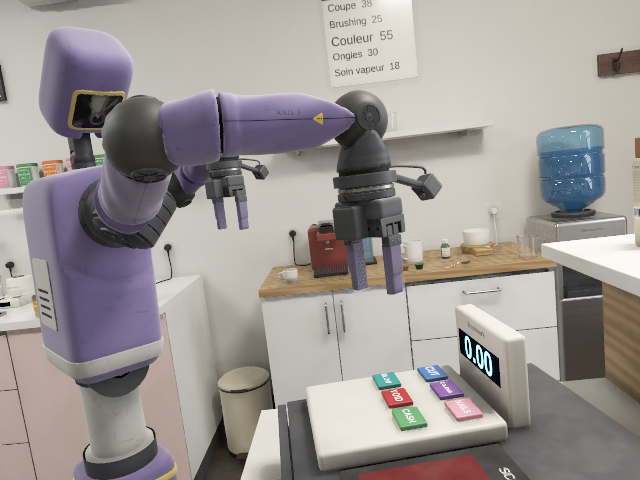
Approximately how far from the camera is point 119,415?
819 mm

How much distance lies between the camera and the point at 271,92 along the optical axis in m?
2.380

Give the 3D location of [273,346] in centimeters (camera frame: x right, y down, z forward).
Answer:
(-19.4, 44.5, 205.1)

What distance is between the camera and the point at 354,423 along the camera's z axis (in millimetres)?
621

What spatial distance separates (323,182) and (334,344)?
82.1cm

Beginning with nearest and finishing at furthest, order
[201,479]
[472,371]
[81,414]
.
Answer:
[472,371] < [81,414] < [201,479]

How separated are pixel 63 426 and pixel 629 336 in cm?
206.8

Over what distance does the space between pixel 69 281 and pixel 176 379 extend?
1.397 meters

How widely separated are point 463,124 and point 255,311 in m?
1.364

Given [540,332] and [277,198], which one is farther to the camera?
[277,198]

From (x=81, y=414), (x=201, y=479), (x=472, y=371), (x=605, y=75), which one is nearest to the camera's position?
(x=472, y=371)

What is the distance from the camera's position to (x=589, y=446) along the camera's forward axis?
0.559 metres

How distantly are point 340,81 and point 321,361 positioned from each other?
131.0 centimetres

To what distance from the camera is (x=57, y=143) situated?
8.019 ft

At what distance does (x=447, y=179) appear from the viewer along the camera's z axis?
2413 mm

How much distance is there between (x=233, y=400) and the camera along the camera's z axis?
7.526 feet

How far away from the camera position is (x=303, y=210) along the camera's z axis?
245.5 centimetres

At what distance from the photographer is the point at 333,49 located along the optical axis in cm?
233.9

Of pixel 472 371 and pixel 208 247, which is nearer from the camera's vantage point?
pixel 472 371

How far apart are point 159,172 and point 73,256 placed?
0.333 meters

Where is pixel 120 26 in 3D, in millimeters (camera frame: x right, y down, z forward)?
(-959, -1026, 2358)

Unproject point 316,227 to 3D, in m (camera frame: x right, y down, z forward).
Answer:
(-0.016, -0.057, 2.243)

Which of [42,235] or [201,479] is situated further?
[201,479]
